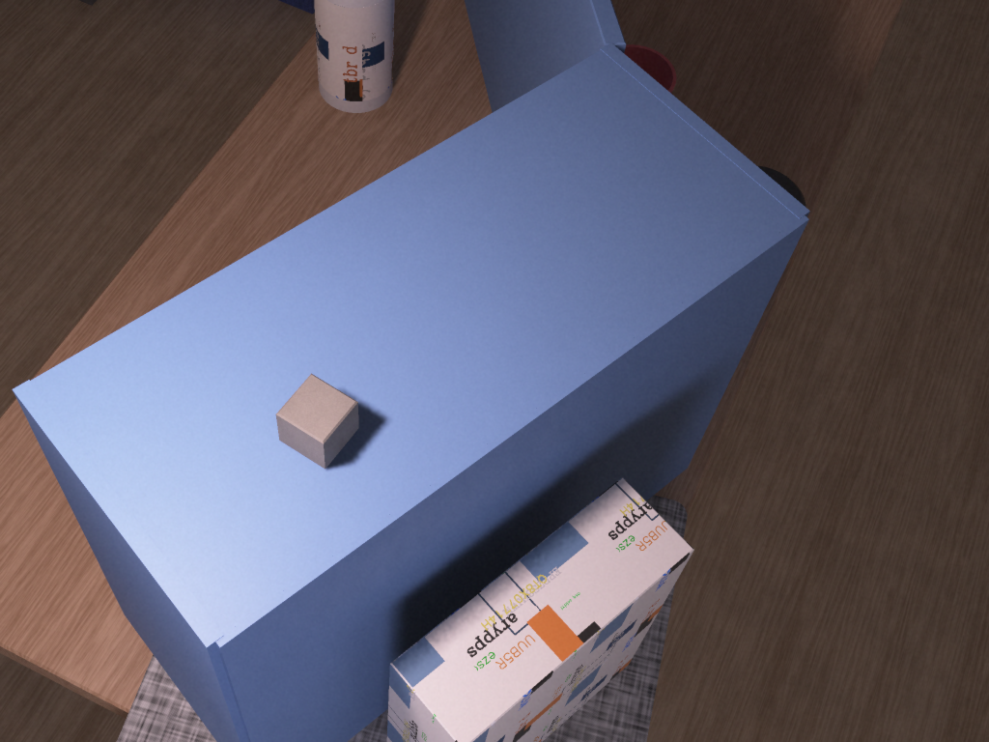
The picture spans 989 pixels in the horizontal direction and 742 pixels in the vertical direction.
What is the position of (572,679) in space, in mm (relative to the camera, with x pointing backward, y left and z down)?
(-713, -46, 183)

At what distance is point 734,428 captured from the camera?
205.5 cm

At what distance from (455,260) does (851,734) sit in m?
1.407

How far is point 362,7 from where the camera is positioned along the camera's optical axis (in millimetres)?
1012

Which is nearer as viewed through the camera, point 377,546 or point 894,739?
point 377,546

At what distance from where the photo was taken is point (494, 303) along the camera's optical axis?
2.087ft

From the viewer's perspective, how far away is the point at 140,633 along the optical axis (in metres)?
0.820

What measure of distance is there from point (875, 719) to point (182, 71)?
172.6 cm

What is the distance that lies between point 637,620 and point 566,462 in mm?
114

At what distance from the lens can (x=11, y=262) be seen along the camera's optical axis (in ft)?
6.907

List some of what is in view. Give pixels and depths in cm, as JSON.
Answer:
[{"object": "block", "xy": [318, 420], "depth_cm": 56.0}]

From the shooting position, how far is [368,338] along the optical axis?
0.618 metres

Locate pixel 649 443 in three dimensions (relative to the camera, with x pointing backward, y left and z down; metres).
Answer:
(-0.806, -0.104, 0.049)

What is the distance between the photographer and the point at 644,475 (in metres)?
0.865

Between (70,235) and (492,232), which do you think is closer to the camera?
(492,232)

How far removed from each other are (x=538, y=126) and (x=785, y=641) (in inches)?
53.34

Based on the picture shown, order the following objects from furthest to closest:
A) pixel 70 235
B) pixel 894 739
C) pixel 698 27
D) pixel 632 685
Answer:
1. pixel 70 235
2. pixel 894 739
3. pixel 698 27
4. pixel 632 685

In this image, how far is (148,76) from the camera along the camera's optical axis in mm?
2360
